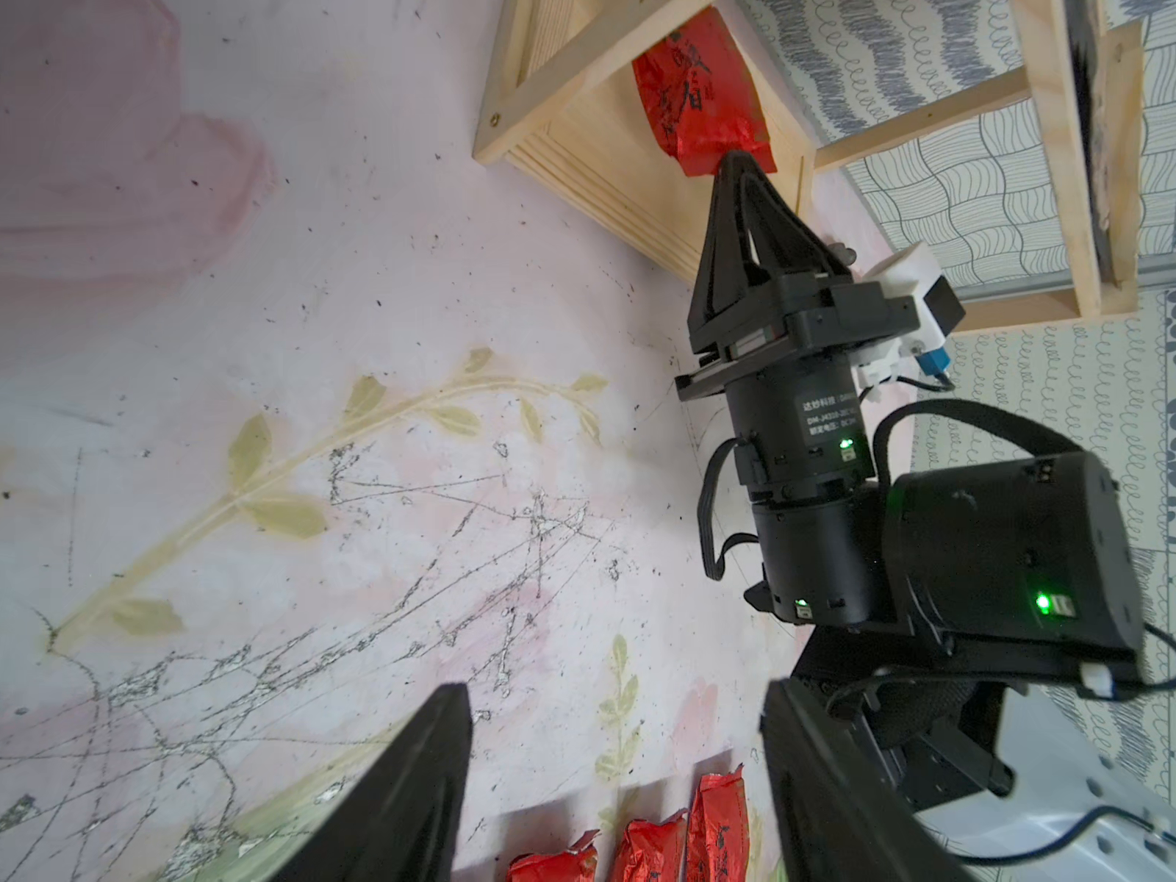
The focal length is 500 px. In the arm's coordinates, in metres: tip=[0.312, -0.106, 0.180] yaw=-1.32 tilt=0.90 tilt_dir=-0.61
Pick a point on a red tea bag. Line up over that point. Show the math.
Red tea bag: pixel (693, 75)
Going straight down, the gripper lands at: (355, 576)
Gap right in the image ~ 0.111 m
Gap up in the image ~ 0.217 m
Image right, in the arm's axes = (cos(yaw), sin(yaw)) = (cos(-1.32), sin(-1.32)) = (0.248, -0.969)
Image up, in the arm's axes = (-sin(yaw), cos(yaw)) = (0.969, 0.248)
Move = gap right * image right + gap up * image up = 0.111 * (0.248, -0.969) + 0.217 * (0.969, 0.248) = (0.238, -0.054) m
Goal = tip + move = (0.312, -0.106) + (0.238, -0.054) = (0.550, -0.160) m
Length of the move = sqrt(0.238**2 + (-0.054)**2) = 0.244 m
Lined up already (within 0.02 m)? 0.244 >= 0.02, so no
